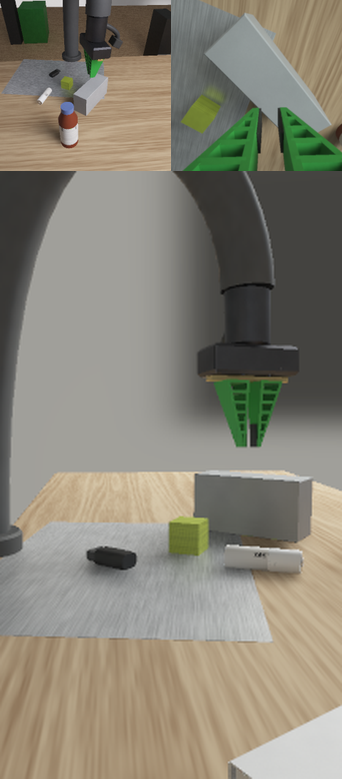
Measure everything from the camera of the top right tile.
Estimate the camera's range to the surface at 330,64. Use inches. 7.5 inches
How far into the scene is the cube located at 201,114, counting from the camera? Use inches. 7.8 inches
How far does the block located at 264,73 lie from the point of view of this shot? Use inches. 5.1 inches
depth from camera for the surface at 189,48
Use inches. 7.8 inches
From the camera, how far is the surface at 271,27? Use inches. 7.0 inches
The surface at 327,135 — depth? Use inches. 9.4 inches
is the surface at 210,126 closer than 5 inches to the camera no
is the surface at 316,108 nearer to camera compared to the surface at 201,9 yes
